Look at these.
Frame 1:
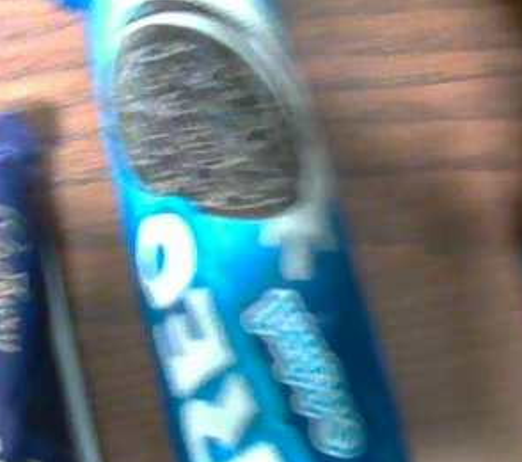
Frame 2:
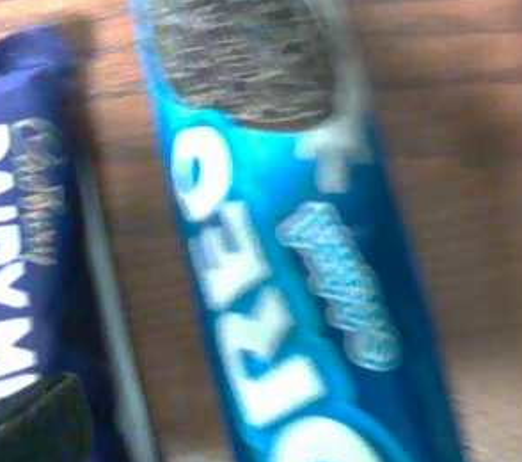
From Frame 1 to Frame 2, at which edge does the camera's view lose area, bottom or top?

top

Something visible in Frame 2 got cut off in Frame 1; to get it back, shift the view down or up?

down

